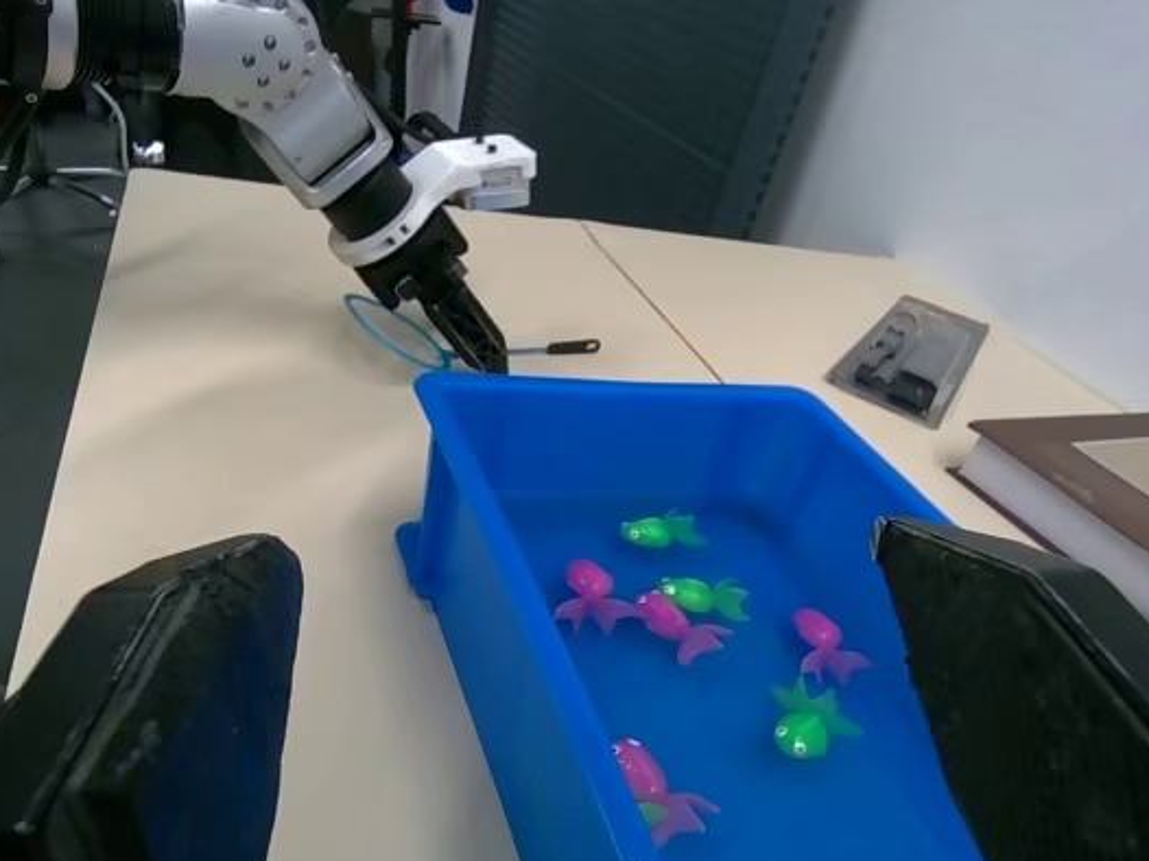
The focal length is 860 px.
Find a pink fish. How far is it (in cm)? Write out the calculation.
Pixel: (815, 628)
Edges: (793, 620), (847, 681)
Span in pixels = sqrt((847 - 793)^2 + (681 - 620)^2) = 81 px
Real span: about 3.2 cm
Distance = focal length * real span / span in pixels = 860 * 3.2 / 81 = 34.0 cm
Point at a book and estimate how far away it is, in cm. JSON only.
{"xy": [1136, 497], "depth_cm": 48.7}
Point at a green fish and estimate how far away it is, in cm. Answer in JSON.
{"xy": [665, 529], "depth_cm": 38.9}
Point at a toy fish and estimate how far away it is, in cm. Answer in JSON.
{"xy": [669, 814], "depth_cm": 27.4}
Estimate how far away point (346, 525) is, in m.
0.364
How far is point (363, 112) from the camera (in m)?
0.420
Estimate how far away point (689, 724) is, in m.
0.306
